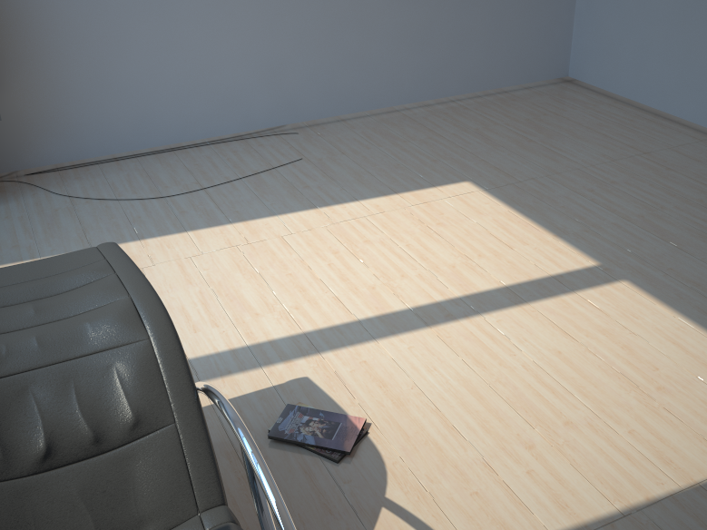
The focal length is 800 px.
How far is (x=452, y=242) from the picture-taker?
4212 mm

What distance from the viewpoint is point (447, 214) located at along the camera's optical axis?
4515 millimetres

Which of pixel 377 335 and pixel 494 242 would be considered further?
pixel 494 242

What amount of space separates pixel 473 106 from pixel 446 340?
326cm

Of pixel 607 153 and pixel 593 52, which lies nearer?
pixel 607 153

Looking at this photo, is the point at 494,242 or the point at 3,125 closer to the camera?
the point at 494,242

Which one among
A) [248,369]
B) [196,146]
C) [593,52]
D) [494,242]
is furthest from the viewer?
[593,52]

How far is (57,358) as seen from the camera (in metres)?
2.23

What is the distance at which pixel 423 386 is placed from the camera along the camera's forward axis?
124 inches

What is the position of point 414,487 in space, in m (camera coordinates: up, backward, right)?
(-0.74, -2.66, 0.20)

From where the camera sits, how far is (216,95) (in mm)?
5519

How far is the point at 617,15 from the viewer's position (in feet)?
20.0

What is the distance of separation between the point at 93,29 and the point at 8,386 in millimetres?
3425

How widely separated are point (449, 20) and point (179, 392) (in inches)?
180

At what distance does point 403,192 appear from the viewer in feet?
15.7

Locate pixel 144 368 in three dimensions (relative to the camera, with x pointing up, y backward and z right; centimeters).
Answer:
(-28, -222, -57)

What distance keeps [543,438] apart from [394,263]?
1.41 m

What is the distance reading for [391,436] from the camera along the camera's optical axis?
2.89 meters

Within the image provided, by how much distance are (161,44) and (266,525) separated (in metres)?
4.03

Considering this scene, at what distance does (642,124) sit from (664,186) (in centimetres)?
114

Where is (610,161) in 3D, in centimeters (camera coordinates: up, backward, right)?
(66, -515, 165)

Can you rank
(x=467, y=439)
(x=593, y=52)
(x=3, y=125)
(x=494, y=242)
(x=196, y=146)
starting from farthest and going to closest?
1. (x=593, y=52)
2. (x=196, y=146)
3. (x=3, y=125)
4. (x=494, y=242)
5. (x=467, y=439)

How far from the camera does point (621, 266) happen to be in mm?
3937
